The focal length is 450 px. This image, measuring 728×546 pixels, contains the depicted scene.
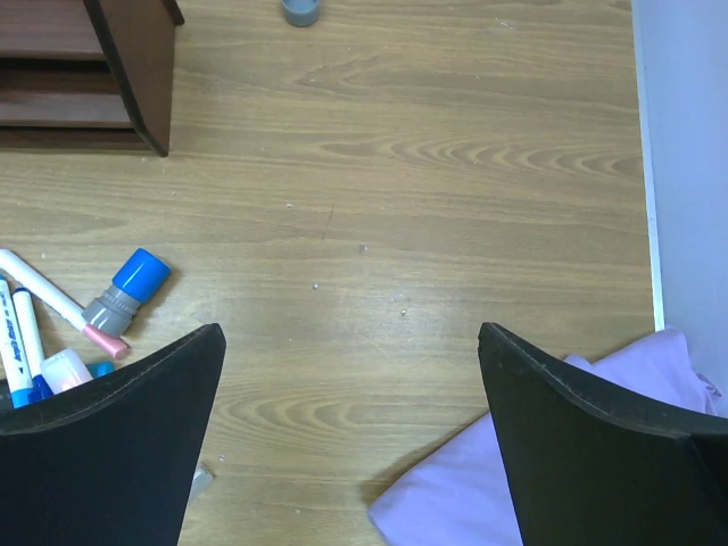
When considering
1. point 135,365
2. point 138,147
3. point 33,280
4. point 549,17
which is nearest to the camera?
point 135,365

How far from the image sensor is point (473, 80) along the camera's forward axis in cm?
39.4

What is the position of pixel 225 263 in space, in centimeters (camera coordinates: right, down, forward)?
(-10.9, -0.9, 34.3)

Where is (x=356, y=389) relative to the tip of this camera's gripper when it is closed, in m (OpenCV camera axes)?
(-0.002, 0.066, 0.185)

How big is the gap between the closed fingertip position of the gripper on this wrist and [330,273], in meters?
0.20

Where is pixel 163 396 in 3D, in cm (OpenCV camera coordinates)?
(-4.9, 2.9, 10.6)

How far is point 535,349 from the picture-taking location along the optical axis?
114 millimetres

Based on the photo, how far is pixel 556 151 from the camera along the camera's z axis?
0.39 meters

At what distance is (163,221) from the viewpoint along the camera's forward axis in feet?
1.13

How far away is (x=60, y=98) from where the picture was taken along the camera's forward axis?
308 millimetres

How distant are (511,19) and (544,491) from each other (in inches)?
17.14

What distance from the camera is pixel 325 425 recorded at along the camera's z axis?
0.33m

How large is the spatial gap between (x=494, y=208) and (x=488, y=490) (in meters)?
0.22

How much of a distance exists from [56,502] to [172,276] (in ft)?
0.94

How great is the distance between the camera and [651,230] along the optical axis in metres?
0.38

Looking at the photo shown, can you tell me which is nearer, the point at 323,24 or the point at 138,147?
the point at 138,147

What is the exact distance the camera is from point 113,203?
1.128ft

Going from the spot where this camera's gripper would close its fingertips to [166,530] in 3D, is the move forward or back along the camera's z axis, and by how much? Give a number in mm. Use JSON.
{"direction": "back", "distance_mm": 42}

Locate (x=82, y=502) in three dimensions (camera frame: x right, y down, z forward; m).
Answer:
(-0.049, 0.039, 0.076)

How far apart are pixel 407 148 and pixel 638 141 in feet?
0.70

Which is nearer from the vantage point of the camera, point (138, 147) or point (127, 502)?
point (127, 502)

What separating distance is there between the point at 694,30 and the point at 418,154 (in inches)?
11.43

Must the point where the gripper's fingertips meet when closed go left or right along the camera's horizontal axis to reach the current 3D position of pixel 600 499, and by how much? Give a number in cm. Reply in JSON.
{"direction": "right", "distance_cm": 4.4}

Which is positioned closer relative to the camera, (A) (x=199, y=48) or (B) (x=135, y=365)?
(B) (x=135, y=365)

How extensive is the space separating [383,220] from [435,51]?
16.6 centimetres

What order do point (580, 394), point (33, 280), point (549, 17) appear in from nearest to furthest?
1. point (580, 394)
2. point (33, 280)
3. point (549, 17)

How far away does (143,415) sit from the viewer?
0.319ft
